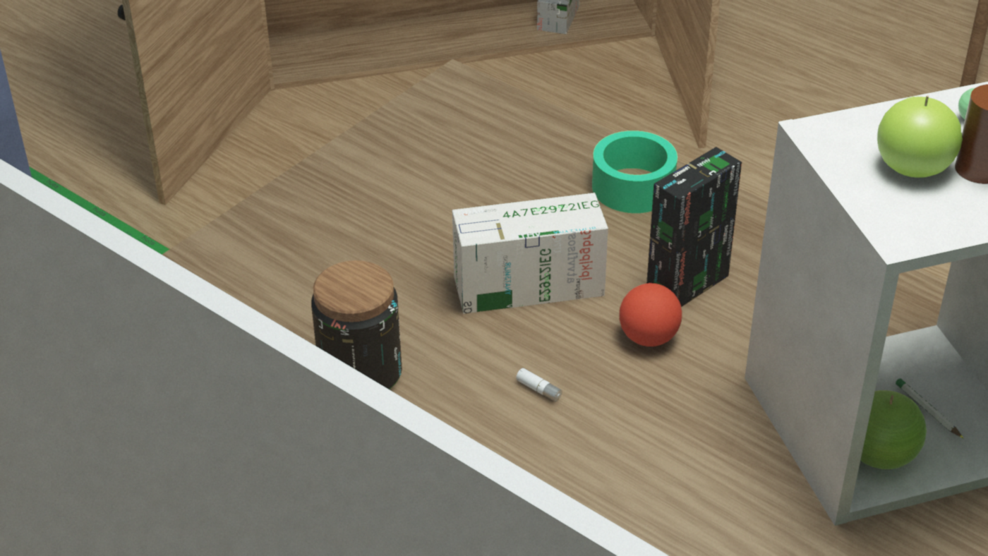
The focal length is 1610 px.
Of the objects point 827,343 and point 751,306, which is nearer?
point 827,343

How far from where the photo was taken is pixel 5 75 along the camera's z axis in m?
2.293

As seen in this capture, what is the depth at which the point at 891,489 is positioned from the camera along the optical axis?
1.549 metres

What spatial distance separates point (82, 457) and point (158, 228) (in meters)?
1.474

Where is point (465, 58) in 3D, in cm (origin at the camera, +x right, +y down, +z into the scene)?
(-5.9, -45.5, 333.8)

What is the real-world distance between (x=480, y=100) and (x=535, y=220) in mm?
384

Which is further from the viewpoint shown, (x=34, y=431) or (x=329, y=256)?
(x=329, y=256)

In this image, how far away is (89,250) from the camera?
4.172 feet

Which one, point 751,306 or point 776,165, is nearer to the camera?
point 776,165

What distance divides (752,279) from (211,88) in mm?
1529

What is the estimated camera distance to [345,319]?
5.216 ft

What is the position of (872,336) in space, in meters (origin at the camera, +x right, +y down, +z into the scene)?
(0.322, 0.050, 1.372)

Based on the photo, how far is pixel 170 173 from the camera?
2.977 metres

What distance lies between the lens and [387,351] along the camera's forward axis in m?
1.633

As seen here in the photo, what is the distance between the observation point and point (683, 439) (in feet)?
5.310

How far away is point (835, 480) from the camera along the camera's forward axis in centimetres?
151.0

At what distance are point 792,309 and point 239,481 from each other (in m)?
0.550

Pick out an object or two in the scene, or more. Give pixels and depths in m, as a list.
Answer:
- jar (359, 319): 1.590 m
- pencil (928, 407): 1.622 m
